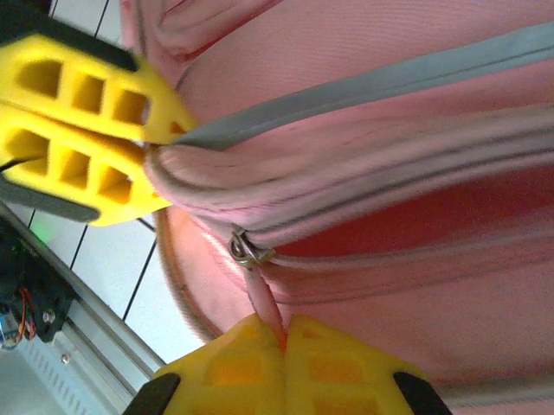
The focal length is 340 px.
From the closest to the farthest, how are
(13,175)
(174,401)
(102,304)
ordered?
(174,401)
(13,175)
(102,304)

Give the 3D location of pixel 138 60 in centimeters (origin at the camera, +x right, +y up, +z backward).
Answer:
(-4.1, 4.5, -10.2)

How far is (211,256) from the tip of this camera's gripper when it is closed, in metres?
0.04

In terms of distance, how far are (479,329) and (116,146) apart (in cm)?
11.4

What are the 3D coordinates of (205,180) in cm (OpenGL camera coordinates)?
(-1.7, 0.8, -8.4)

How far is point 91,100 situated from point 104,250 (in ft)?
0.95

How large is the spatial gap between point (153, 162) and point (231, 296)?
0.154 ft

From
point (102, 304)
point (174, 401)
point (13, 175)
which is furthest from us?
point (102, 304)

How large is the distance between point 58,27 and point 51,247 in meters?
0.38

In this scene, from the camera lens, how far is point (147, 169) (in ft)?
0.33

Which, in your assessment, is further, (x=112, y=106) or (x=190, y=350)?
(x=190, y=350)

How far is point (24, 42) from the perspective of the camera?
8.8cm

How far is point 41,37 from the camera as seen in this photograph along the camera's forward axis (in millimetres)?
89

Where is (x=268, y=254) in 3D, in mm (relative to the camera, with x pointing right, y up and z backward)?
(-2, -11, -85)

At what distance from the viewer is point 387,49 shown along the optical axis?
119 mm

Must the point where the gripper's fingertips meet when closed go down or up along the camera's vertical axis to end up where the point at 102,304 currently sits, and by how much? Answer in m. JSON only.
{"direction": "down", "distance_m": 0.063}

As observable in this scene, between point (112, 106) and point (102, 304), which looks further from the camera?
point (102, 304)

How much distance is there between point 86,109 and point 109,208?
0.102ft

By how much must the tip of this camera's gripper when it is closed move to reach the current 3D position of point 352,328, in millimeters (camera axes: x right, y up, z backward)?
(19, 2, 0)

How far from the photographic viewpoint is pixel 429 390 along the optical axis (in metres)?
0.06

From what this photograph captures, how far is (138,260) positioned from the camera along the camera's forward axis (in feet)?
1.09

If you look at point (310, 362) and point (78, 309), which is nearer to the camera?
point (310, 362)

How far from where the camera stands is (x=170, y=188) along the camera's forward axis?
87 mm

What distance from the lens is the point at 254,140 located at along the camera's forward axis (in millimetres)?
111

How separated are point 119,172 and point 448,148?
99mm

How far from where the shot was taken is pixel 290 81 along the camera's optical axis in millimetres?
141

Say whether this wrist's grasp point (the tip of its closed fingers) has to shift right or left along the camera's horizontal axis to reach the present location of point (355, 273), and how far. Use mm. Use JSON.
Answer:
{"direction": "right", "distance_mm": 20}
